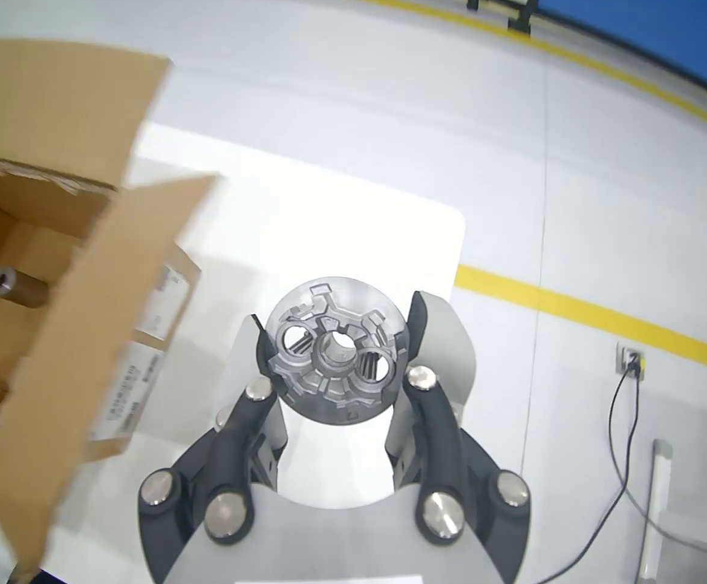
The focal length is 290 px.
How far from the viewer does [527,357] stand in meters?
0.950

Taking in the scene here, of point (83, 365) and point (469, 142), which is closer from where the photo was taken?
point (83, 365)

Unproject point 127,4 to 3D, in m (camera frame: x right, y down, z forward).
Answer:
(-1.282, -1.644, 1.527)

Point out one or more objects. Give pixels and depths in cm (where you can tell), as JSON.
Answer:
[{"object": "round metal disc", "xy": [332, 360]}, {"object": "white label", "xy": [127, 394], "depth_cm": 28.4}]

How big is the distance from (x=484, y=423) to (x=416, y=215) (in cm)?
73.6

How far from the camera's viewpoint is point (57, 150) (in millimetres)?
236

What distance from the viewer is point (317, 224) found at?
41.1 centimetres

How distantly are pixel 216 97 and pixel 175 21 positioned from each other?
687mm

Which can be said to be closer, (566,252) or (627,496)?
(627,496)

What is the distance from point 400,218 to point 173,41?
5.983 ft

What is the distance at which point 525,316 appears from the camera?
1.007 m

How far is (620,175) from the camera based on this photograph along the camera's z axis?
4.284ft

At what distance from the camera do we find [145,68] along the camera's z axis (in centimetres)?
24.3

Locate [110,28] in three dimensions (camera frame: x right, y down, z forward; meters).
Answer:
(-1.301, -1.418, 1.445)

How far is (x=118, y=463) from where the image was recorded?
297 mm

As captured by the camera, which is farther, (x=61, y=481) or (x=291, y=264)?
(x=291, y=264)

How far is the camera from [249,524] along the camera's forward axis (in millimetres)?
56

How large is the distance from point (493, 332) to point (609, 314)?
1.592 ft
